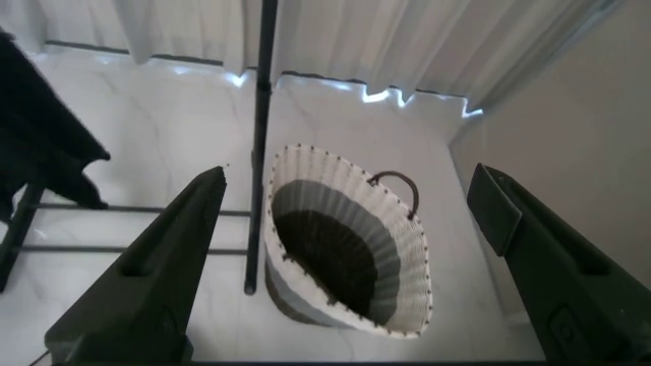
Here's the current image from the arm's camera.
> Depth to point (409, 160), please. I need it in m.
1.481m
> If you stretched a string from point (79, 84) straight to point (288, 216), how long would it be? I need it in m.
1.011m
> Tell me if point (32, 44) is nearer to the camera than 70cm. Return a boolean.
false
